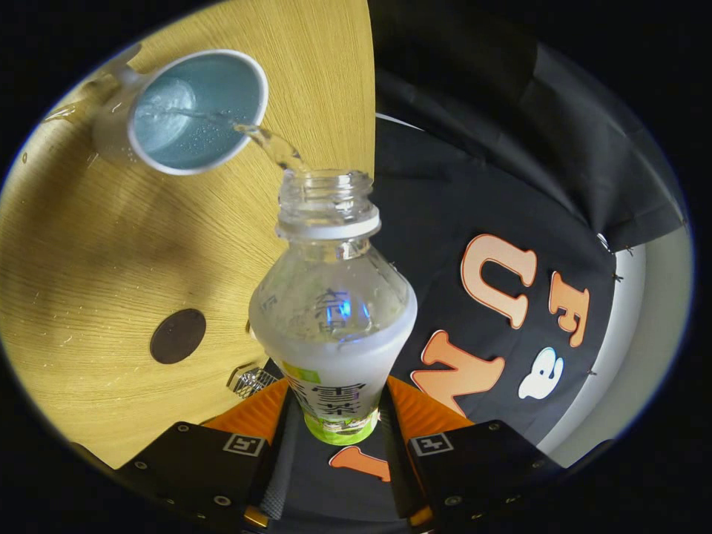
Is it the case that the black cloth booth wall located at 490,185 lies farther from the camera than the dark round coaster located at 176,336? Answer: yep
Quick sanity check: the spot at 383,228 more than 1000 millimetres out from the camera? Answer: nope
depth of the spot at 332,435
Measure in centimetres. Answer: 12.4 centimetres
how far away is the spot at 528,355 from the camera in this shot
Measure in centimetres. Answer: 63.4 centimetres
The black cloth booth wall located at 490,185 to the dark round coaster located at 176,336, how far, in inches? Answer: 43.1 inches
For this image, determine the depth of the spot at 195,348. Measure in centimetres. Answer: 29.3 centimetres
